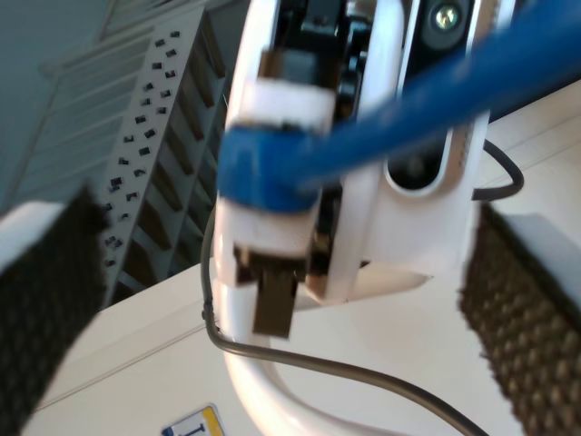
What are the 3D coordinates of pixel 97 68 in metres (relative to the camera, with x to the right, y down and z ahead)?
(-1.228, -0.908, 3.428)

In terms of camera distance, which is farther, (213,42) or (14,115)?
(213,42)

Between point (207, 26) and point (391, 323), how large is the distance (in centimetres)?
300.6

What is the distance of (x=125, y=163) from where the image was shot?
10.542ft

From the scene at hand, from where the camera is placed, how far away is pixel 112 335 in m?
1.469

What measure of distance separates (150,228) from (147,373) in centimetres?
193.0

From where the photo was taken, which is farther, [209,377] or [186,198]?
[186,198]

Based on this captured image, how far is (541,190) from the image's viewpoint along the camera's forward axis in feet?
5.240

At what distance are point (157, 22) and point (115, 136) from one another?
2.711 ft

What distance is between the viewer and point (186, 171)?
3826 millimetres

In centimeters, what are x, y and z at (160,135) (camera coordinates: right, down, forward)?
(-81.4, -47.8, 329.7)

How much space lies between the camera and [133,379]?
1406 mm

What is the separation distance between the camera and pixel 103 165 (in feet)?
10.527

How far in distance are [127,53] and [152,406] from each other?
265.5 cm

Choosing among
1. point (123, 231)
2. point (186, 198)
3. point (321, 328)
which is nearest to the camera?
point (321, 328)

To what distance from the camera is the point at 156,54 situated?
347.9 cm

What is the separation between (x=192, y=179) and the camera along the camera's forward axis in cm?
392.2

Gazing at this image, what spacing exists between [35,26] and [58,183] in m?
1.069

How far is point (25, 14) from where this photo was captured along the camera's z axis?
3492mm

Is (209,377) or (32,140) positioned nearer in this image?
(209,377)

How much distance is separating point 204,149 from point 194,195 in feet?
1.407

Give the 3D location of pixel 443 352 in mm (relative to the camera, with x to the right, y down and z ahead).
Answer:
(335, 313, 1273)

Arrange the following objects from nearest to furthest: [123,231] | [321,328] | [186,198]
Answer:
[321,328], [123,231], [186,198]
